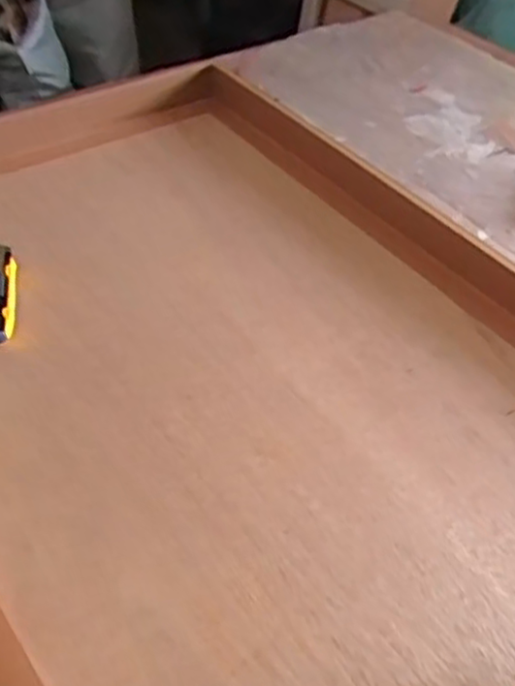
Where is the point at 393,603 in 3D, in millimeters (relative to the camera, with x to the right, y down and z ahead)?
(103, 196, 472)

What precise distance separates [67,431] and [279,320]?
0.25m

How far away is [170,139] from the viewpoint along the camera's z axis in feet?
3.31

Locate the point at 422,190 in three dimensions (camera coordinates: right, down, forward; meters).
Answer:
(0.213, -0.184, 0.928)

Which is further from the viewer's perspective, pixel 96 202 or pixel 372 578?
pixel 96 202

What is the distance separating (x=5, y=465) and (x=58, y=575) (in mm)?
125

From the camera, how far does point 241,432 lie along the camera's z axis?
60.0cm

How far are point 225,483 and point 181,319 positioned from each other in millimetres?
224

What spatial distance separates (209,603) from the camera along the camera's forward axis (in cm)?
47.4

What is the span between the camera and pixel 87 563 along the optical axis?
0.50 meters

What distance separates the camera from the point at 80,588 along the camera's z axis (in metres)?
0.48

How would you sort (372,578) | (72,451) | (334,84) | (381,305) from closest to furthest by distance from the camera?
(372,578), (72,451), (381,305), (334,84)

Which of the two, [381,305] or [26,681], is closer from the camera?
[26,681]

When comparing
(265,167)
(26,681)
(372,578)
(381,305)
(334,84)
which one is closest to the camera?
(26,681)

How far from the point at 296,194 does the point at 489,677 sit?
2.020 feet

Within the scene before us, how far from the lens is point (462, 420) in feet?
2.01

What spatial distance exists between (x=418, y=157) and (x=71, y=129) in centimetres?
46.9

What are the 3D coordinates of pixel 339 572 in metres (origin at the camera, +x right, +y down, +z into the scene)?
(0.064, 0.177, 0.492)

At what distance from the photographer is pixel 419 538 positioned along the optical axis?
515 millimetres

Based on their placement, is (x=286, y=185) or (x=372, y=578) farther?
(x=286, y=185)

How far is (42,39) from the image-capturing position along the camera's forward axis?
177.3cm

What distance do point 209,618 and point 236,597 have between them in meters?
0.03

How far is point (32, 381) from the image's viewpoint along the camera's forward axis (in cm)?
64.9
